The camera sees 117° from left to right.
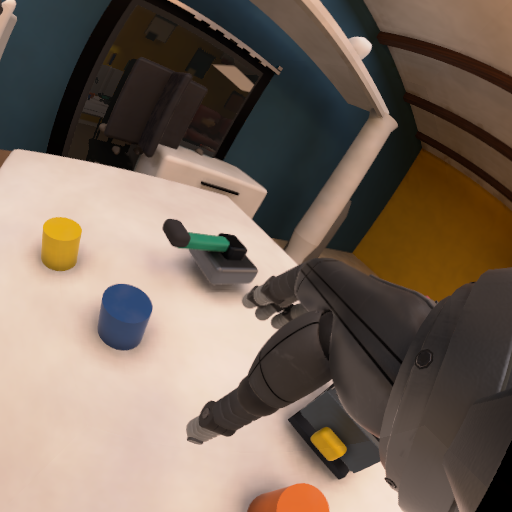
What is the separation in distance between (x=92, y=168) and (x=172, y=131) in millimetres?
782

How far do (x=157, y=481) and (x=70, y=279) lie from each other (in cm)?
31.0

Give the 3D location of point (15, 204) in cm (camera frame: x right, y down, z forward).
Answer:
(-50.0, -10.7, 34.2)

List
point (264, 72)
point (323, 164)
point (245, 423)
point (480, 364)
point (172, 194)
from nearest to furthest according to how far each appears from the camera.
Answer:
point (480, 364), point (245, 423), point (172, 194), point (264, 72), point (323, 164)

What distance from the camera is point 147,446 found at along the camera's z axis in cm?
19.8

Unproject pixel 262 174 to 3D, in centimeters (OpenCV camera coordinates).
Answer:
(6.9, -86.8, 257.3)

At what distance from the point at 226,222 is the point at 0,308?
0.742 metres

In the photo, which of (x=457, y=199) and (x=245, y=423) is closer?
(x=245, y=423)

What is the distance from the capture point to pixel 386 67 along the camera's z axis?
7.875ft

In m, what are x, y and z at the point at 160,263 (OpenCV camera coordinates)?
(-0.195, 0.015, 0.487)

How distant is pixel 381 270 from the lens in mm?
5349

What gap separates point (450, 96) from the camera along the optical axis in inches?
86.24

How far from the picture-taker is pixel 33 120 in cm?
99.2

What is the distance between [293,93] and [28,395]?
264.4 cm

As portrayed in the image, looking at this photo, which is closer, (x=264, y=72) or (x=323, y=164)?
(x=264, y=72)

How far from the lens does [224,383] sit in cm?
33.1

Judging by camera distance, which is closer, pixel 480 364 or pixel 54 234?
pixel 480 364

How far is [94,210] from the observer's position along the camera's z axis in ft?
1.634

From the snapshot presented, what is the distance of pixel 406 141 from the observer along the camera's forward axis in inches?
157.14

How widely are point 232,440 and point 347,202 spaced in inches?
100.93

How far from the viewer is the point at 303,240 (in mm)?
2439

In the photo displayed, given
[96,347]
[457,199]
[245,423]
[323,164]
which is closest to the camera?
[245,423]

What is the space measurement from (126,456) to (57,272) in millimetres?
289
